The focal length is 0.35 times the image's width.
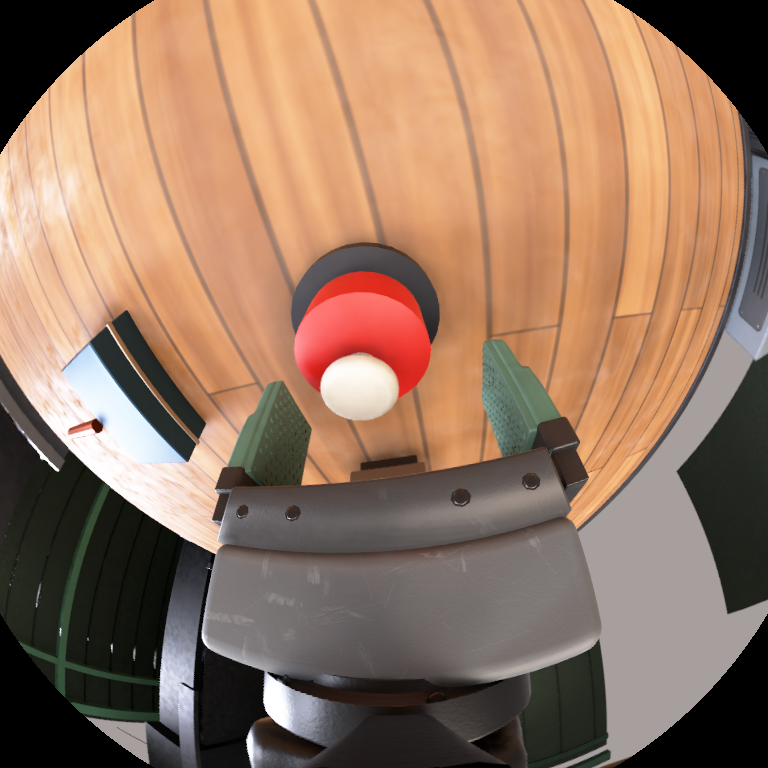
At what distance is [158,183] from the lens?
0.304 feet

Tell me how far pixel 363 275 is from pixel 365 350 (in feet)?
0.125

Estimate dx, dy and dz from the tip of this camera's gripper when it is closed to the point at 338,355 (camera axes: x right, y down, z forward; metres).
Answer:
(-0.022, -0.016, -0.009)

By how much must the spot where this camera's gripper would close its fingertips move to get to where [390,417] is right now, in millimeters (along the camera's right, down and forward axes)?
(4, 25, 98)

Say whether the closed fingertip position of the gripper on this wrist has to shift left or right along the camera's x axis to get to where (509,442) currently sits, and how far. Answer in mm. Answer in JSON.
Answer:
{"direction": "right", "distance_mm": 48}

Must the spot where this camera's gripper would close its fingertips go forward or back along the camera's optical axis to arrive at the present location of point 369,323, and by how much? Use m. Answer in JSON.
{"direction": "back", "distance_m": 0.019}

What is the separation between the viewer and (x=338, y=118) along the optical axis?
0.088 meters

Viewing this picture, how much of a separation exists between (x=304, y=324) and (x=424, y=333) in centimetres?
5.4

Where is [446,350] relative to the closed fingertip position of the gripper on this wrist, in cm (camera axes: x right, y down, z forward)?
(4.3, -2.7, 5.5)

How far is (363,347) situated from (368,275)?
0.037 metres

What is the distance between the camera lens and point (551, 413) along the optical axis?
0.075 metres

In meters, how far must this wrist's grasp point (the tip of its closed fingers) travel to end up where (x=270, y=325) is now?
0.097

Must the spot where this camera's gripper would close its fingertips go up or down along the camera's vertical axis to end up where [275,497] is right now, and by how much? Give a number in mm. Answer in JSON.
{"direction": "down", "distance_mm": 29}

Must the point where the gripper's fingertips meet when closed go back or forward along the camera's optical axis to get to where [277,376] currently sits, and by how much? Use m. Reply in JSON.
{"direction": "forward", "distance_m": 0.066}

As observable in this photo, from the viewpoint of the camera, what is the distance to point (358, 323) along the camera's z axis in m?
0.112

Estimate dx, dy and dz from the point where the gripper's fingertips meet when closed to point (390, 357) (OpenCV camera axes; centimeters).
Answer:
(0.2, -1.5, -0.8)

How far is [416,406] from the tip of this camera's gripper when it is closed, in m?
0.095

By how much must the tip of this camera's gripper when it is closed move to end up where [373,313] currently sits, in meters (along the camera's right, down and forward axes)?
(-0.006, -0.033, -0.021)

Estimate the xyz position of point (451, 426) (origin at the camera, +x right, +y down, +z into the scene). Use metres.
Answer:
(0.062, 0.039, 0.240)

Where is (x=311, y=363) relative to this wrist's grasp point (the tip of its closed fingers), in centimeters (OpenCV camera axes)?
(-3.6, -1.3, -0.5)
